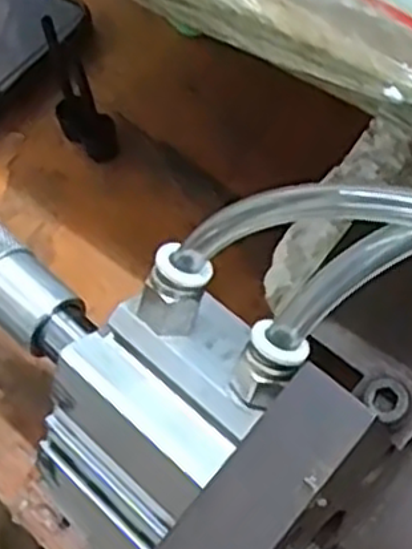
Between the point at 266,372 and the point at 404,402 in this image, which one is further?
the point at 404,402

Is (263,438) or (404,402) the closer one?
(263,438)

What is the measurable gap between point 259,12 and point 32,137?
188 millimetres

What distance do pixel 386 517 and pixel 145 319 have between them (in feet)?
0.288

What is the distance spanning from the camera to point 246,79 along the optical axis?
39.6 cm

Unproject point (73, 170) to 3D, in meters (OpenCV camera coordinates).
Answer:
(-0.057, -0.045, 0.372)

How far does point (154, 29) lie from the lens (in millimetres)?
417

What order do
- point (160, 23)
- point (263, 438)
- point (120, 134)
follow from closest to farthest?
point (263, 438), point (120, 134), point (160, 23)

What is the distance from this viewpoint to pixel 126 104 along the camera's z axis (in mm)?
387

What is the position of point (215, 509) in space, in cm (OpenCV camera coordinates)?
(0.2, 5.0, 18.5)

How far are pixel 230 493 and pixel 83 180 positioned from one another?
0.213 metres

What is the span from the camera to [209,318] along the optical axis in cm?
22.0

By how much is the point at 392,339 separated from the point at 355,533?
0.188ft

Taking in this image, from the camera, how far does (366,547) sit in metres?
0.237

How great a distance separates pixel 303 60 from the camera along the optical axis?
21.0 centimetres

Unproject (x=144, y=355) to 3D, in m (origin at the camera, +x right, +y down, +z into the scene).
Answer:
(-0.015, 0.020, 0.217)

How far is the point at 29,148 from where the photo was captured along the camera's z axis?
1.236 ft

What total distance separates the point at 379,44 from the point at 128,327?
0.302ft

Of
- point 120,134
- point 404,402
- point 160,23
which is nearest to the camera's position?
point 404,402

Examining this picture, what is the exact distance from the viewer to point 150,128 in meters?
0.377

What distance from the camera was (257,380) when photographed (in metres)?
0.199

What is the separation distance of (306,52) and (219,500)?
107mm

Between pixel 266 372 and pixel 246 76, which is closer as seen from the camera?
pixel 266 372
